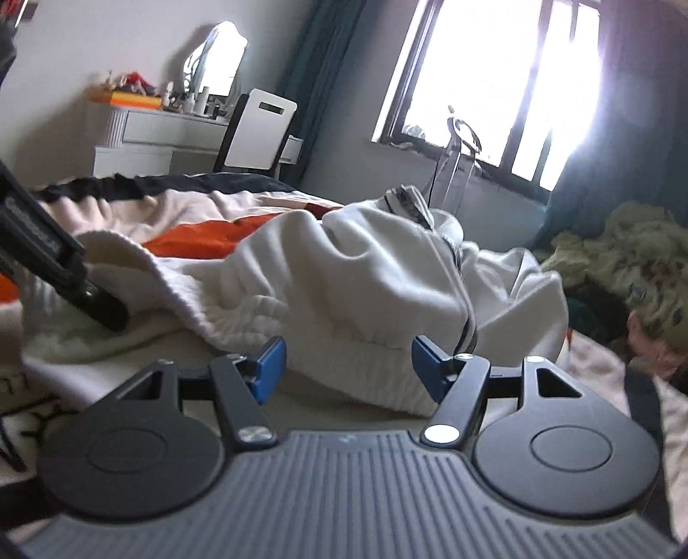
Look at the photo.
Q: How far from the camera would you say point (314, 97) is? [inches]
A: 69.1 in
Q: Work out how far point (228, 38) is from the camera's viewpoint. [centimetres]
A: 133.2 cm
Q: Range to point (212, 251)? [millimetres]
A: 348 mm
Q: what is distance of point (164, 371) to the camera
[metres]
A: 0.076 m
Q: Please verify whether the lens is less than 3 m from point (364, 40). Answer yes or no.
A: Yes
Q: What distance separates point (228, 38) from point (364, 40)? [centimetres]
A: 82.5 cm
